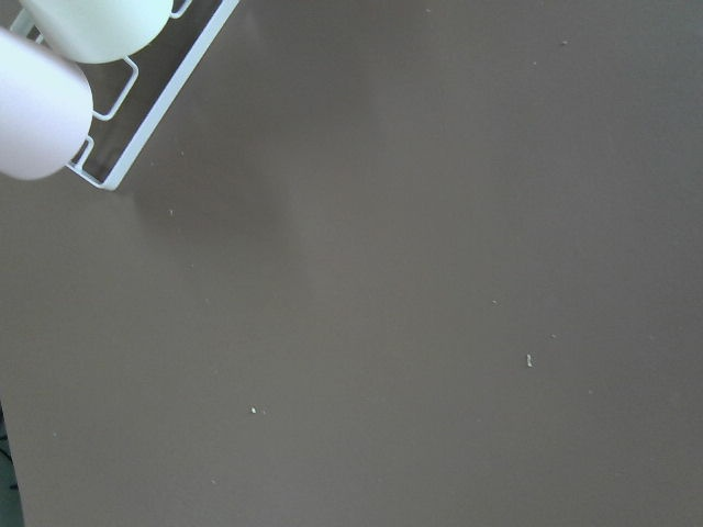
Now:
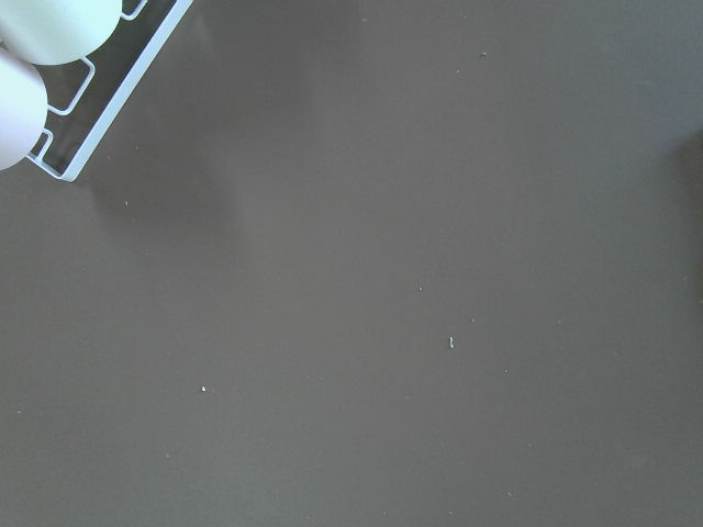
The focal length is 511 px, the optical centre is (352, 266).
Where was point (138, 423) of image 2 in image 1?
[185, 449]
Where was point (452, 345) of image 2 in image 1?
[529, 363]
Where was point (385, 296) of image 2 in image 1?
[453, 311]
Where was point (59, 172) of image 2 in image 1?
[100, 181]
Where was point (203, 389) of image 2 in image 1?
[253, 410]
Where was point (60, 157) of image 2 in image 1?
[101, 165]
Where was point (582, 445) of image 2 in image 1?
[680, 476]
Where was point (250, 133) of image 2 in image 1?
[304, 135]
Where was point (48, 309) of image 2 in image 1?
[89, 326]
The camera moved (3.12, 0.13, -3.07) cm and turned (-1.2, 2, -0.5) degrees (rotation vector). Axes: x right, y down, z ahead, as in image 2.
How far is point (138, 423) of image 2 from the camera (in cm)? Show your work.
In image 1: (185, 449)
Lens distortion: small
Corrected for the turn = (185, 449) rotated by (1.2, -2, 0.5) degrees = (165, 438)
Parallax in x = 165 - 138 = 27 px
Pixels from centre = 165 - 352 = -187 px
Depth = (focal length * move right - pixels from centre * move ahead) / parallax = (511 * 3.12 - (-187) * (-3.07)) / 27 = (1594.32 - 574.09) / 27 = 1020.23 / 27 = 37.8 cm
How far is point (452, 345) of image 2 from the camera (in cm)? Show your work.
In image 1: (529, 363)
Lens distortion: small
Corrected for the turn = (529, 363) rotated by (1.2, -2, 0.5) degrees = (508, 352)
Parallax in x = 508 - 452 = 56 px
Pixels from centre = 508 - 352 = 156 px
Depth = (focal length * move right - pixels from centre * move ahead) / parallax = (511 * 3.12 - 156 * (-3.07)) / 56 = (1594.32 - (-478.92)) / 56 = 2073.24 / 56 = 37.0 cm
